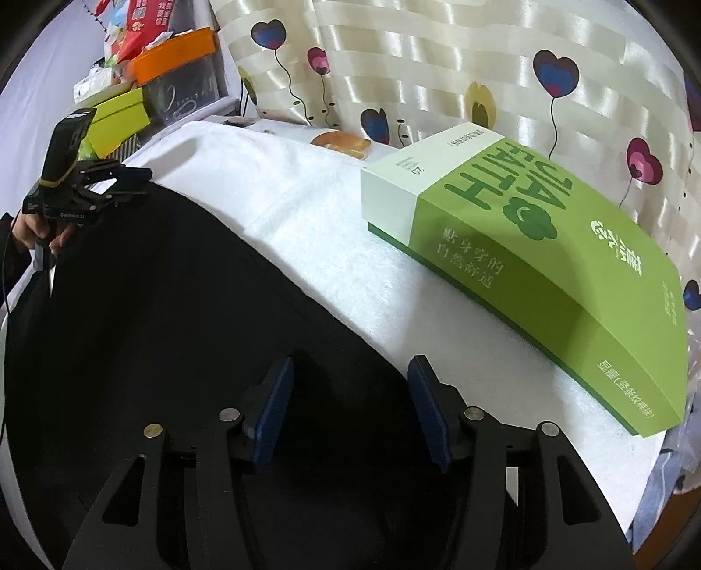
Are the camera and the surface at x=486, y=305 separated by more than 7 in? no
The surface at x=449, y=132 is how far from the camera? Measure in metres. 0.166
